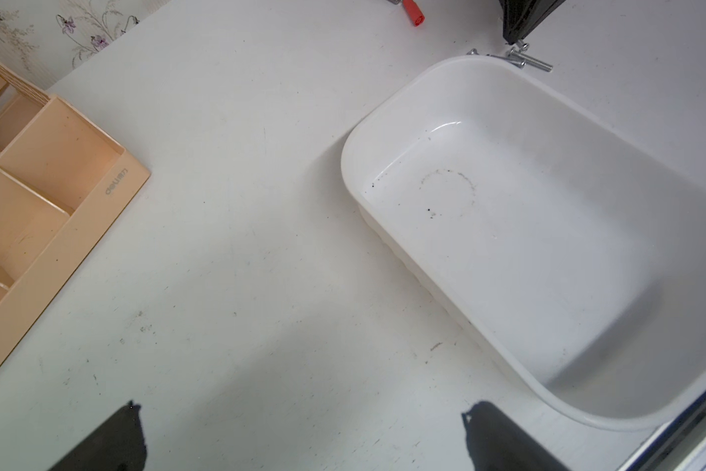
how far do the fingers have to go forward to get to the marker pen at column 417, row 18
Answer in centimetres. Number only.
38.2
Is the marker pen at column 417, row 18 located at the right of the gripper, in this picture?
Yes.
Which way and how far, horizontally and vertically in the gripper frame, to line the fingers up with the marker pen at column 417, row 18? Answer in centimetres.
right by 12.6, then up by 11.6
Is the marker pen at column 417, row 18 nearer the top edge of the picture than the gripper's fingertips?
Yes.
